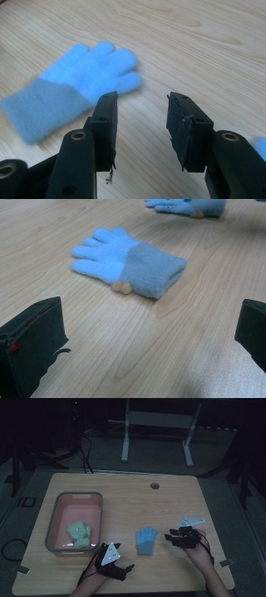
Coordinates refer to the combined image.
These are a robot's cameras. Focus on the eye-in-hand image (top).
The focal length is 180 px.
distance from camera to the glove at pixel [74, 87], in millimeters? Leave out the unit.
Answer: 162
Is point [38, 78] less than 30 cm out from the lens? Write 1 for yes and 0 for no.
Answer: 1
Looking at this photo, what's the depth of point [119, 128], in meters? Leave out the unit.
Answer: 0.161
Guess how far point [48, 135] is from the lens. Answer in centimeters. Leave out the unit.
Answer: 15.9
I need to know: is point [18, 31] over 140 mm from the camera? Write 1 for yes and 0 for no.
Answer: 1
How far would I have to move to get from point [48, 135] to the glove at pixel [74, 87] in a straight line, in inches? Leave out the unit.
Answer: 1.9
